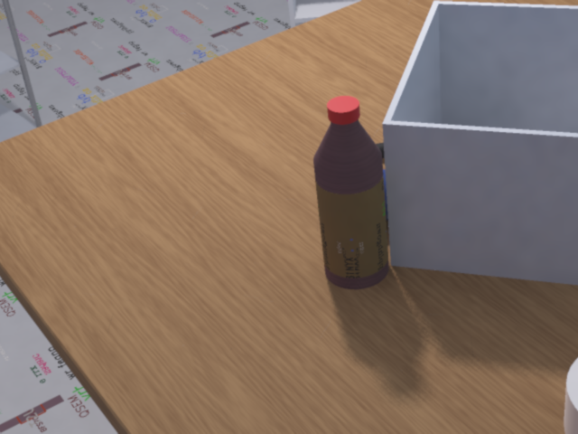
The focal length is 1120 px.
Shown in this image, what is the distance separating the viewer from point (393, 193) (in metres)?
1.087

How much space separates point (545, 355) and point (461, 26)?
40.9 centimetres

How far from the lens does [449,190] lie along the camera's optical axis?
3.496 ft

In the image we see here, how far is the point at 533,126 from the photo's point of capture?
1290mm

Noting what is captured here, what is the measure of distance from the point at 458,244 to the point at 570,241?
10.8 cm

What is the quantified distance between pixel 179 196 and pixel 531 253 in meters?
0.417

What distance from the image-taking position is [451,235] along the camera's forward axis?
109.7 cm

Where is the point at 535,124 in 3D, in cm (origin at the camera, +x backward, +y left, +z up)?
(-128.8, -28.4, 10.7)

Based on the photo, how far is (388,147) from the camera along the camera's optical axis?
3.466 feet

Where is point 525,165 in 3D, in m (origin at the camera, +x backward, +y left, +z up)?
(-1.024, -0.217, 0.048)

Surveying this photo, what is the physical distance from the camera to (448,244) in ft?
3.624

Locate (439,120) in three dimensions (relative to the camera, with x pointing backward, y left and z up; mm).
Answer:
(-1308, -176, 113)

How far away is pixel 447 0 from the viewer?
161.9 centimetres

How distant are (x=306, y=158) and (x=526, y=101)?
26.2 centimetres

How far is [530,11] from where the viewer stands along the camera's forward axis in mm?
1207

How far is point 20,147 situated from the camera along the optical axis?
1405 mm
